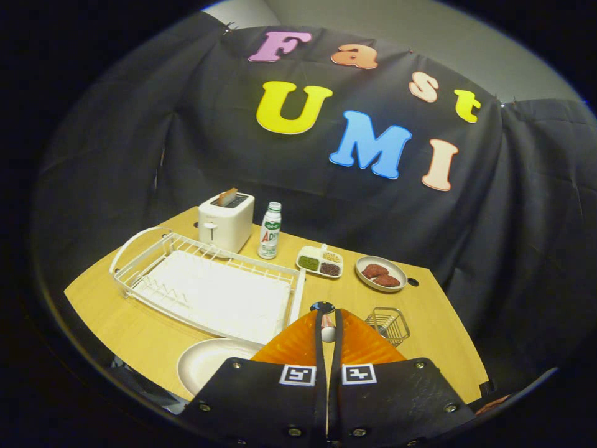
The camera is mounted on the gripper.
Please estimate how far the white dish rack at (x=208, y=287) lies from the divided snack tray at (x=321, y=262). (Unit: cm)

35.9 cm

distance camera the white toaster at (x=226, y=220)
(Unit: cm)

50.6 cm

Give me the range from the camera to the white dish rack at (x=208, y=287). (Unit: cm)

43.4 cm

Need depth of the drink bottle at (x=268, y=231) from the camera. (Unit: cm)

57.0 cm

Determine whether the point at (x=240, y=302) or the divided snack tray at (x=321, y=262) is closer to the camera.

the point at (x=240, y=302)

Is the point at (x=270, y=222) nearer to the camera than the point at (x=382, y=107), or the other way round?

the point at (x=270, y=222)

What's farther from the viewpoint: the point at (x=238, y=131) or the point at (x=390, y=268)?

the point at (x=238, y=131)

